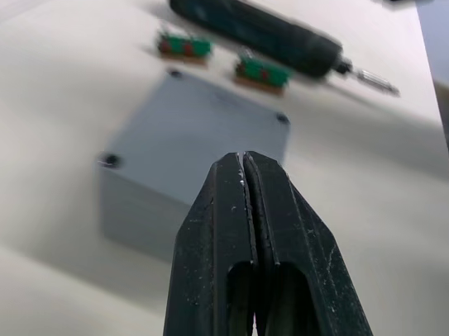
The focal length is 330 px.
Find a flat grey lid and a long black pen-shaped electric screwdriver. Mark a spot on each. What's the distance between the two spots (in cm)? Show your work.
Flat grey lid: at (193, 134), depth ≈ 15.2 cm
Long black pen-shaped electric screwdriver: at (255, 26), depth ≈ 29.9 cm
Gap in the image plane ≈ 11.1 cm
Depth gap = 29.9 - 15.2 = 14.7 cm
Total distance = √(gap in the image plane² + depth gap²) = √(11.1² + 14.7²) = 18.4 cm
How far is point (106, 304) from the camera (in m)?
0.142
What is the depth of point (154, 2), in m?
0.334
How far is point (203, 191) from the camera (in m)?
0.077
